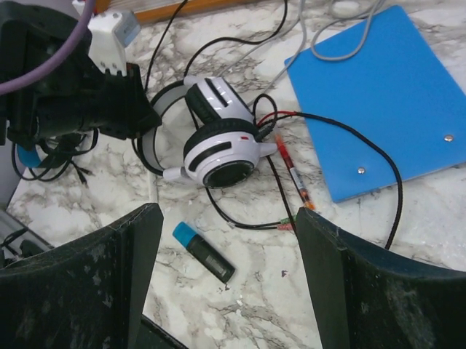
> A graduated filter darkens the photo progressively toward its bottom edge. Which of the white-and-black headphones or the blue folder gets darkened more?
the white-and-black headphones
> If I tell a helper to swap the blue folder with the black ear cup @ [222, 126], in which direction would they carry the blue folder across the image, left or right?
left
> Which side of the blue folder, right or left from the camera's view, is nearer to the black ear cup for a hand to reach in?
left
> Would the white-and-black headphones have a bigger row number than the blue folder in an image array where row 0 is the top?
yes
